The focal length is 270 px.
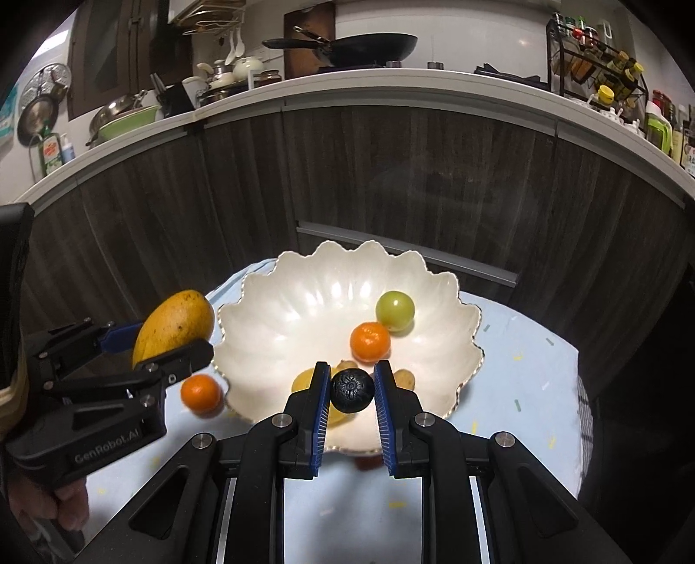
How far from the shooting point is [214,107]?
0.547 m

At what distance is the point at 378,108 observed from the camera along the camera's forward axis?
42.7cm

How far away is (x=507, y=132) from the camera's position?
0.344 meters

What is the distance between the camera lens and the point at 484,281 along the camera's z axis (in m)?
0.550

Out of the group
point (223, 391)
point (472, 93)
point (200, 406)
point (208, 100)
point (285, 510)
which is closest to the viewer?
point (285, 510)

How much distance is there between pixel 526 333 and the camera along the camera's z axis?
12.29 inches

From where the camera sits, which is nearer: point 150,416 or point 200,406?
point 150,416

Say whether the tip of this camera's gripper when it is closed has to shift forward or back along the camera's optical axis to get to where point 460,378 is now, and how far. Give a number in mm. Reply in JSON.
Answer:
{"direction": "forward", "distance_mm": 97}

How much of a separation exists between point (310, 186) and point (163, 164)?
0.487m

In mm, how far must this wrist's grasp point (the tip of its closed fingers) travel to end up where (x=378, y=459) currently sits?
145

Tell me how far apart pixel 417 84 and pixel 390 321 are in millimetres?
410

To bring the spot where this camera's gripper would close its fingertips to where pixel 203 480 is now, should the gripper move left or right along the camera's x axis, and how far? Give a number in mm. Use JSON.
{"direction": "left", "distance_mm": 40}

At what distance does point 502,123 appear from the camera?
338 millimetres

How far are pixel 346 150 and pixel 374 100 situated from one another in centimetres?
13.1

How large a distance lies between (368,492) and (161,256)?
2.857 feet

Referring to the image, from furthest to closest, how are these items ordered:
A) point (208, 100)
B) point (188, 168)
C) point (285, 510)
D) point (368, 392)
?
point (208, 100) > point (188, 168) > point (285, 510) > point (368, 392)

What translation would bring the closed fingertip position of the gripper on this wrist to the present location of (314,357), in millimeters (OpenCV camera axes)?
(-45, 32, 179)

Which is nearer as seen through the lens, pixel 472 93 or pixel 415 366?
pixel 415 366

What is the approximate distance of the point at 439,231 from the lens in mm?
543

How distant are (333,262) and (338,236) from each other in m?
0.315

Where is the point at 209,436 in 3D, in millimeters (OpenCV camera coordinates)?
(-44, 43, 67)

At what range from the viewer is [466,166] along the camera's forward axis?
427 mm

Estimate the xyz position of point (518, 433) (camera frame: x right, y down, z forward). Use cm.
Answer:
(17.6, 14.1, 21.6)

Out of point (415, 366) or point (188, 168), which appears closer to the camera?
point (415, 366)

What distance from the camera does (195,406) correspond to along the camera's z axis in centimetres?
23.1

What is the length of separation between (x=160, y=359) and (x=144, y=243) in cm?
77.1

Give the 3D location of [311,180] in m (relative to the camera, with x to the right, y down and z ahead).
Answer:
(-0.099, -0.292, 0.610)
